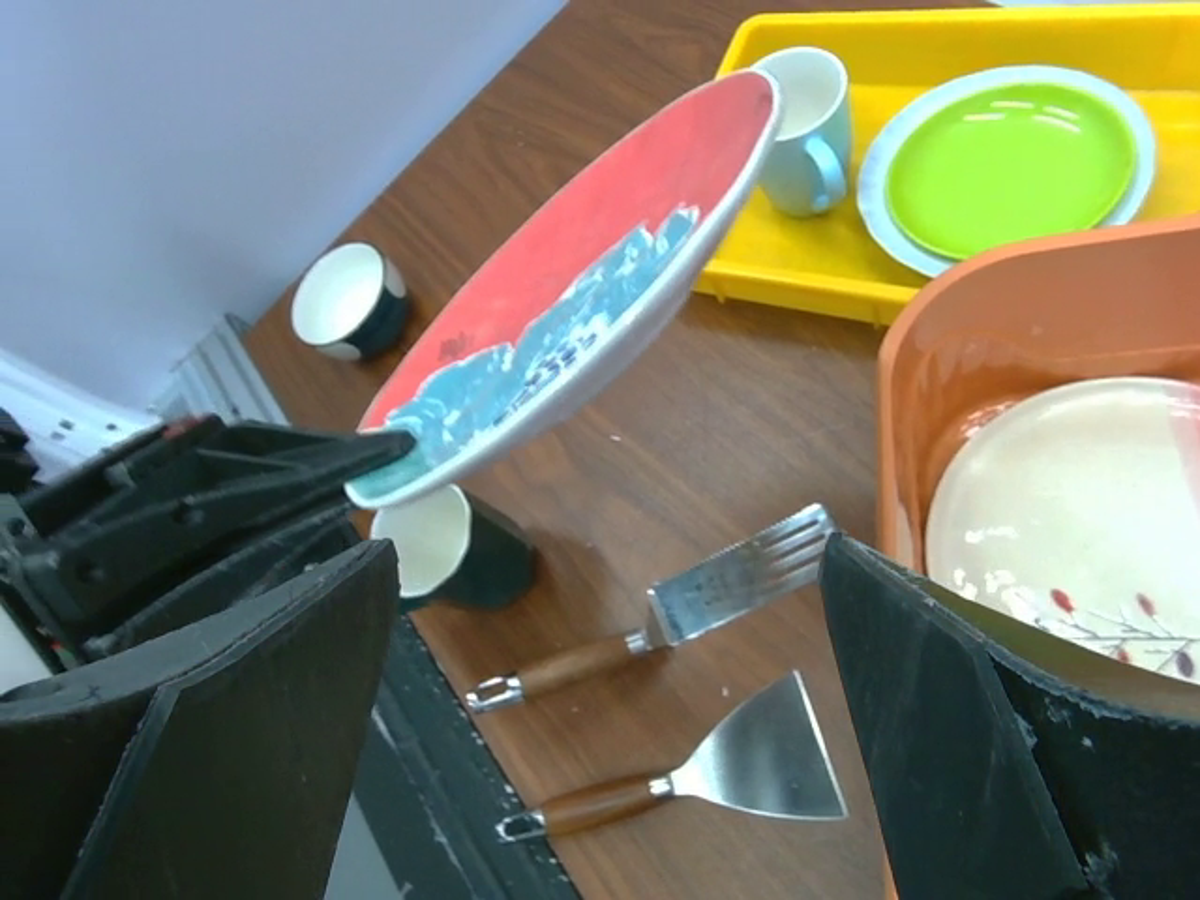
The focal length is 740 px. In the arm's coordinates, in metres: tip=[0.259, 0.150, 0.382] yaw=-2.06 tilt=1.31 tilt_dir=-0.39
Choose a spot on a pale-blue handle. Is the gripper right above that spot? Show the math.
Pale-blue handle: pixel (818, 150)
Going straight down, the gripper lands at: (831, 710)
Error right in the image ≈ 0.046 m
Error up in the image ≈ 0.350 m
Image right, in the arm's axes = (cos(yaw), sin(yaw)) = (cos(-2.06), sin(-2.06)) = (-0.470, -0.883)
Image up, in the arm's axes = (-sin(yaw), cos(yaw)) = (0.883, -0.470)
Move = error right × image right + error up × image up = 0.046 × (-0.470, -0.883) + 0.350 × (0.883, -0.470) = (0.287, -0.205) m
Target = tip + move = (0.259, 0.150) + (0.287, -0.205) = (0.546, -0.055) m
Length of the move = √(0.287² + (-0.205)²) = 0.353 m
Lined up (within 0.02 m)? 0.353 ≥ 0.02, so no
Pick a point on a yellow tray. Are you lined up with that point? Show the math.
Yellow tray: pixel (773, 272)
Going straight down, the gripper lands at: (831, 710)
Error right in the image ≈ 0.002 m
Error up in the image ≈ 0.288 m
Image right, in the arm's axes = (cos(yaw), sin(yaw)) = (cos(-2.06), sin(-2.06)) = (-0.470, -0.883)
Image up, in the arm's axes = (-sin(yaw), cos(yaw)) = (0.883, -0.470)
Move = error right × image right + error up × image up = 0.002 × (-0.470, -0.883) + 0.288 × (0.883, -0.470) = (0.253, -0.137) m
Target = tip + move = (0.259, 0.150) + (0.253, -0.137) = (0.512, 0.013) m
Length of the move = √(0.253² + (-0.137)²) = 0.288 m
Lined up (within 0.02 m)? 0.288 ≥ 0.02, so no
